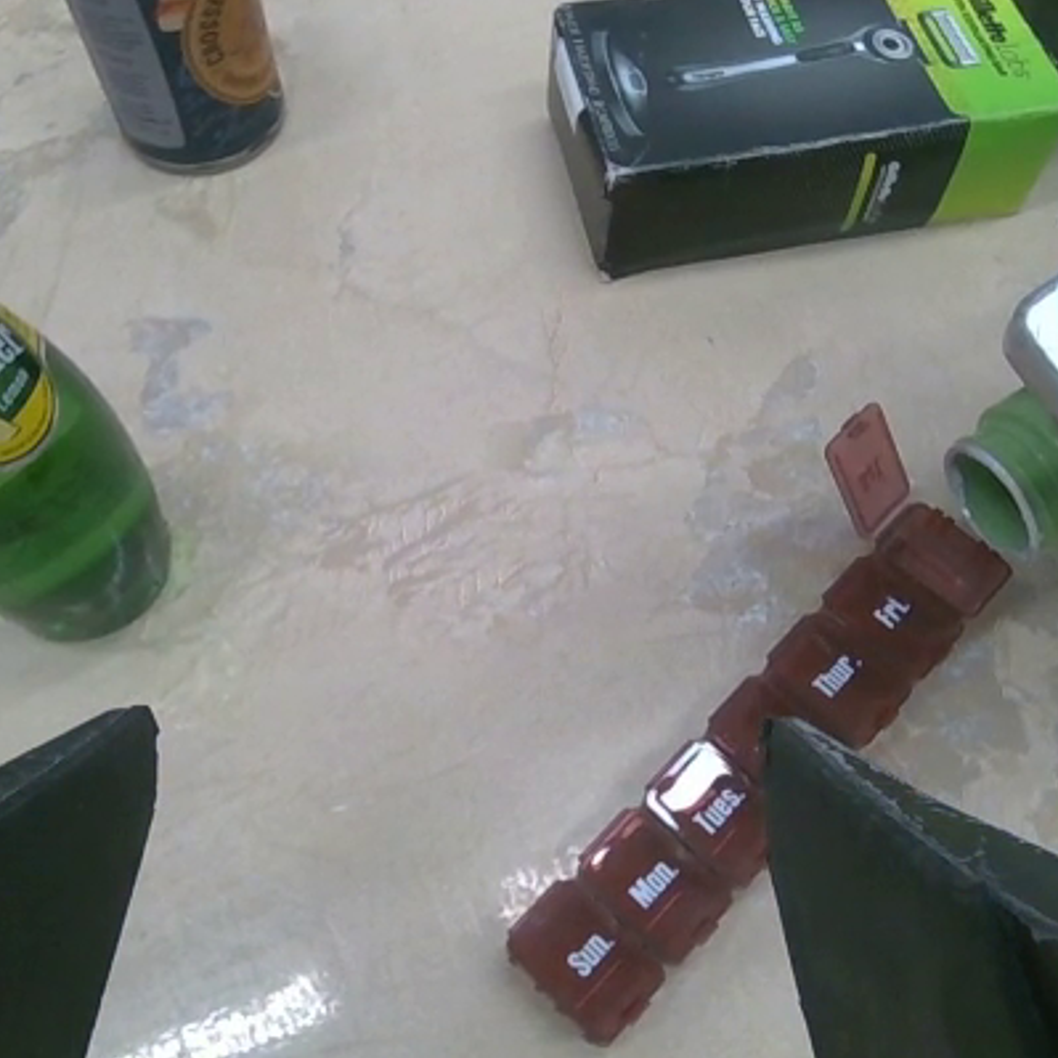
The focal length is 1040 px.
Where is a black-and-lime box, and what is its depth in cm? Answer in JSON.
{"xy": [873, 99], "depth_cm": 38.4}
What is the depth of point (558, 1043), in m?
0.292
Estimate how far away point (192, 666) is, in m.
0.344
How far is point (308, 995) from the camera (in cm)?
29.9
